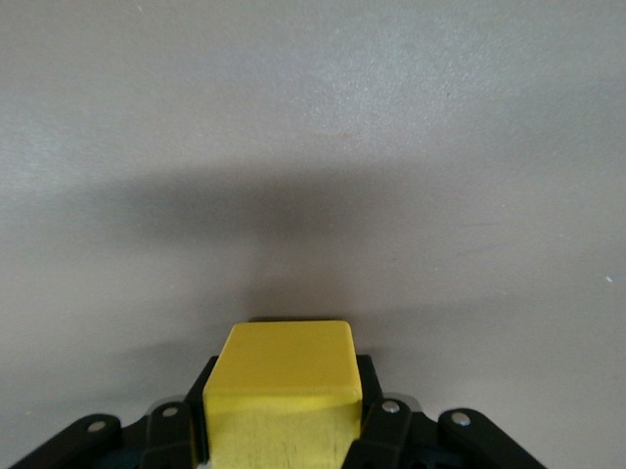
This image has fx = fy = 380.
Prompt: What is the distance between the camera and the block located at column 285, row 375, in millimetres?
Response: 122

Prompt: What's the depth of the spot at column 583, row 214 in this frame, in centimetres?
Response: 14.7

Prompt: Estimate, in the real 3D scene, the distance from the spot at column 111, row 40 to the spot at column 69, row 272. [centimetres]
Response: 9.5

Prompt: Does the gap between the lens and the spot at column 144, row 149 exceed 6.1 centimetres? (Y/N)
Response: Y.

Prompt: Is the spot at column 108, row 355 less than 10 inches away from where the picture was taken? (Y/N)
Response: Y.

